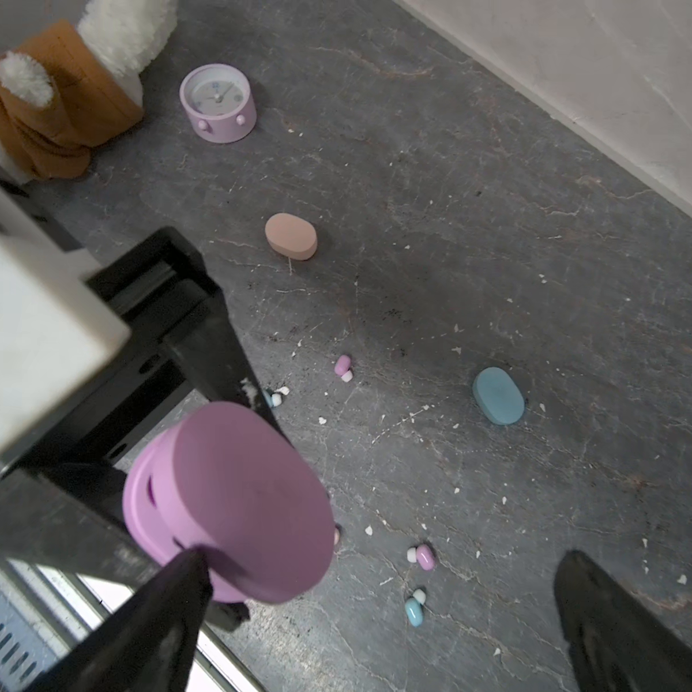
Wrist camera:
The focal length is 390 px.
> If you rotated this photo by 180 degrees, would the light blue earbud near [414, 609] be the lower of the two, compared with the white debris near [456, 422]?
no
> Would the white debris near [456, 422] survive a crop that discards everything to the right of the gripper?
no
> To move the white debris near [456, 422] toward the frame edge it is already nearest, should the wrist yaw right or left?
left
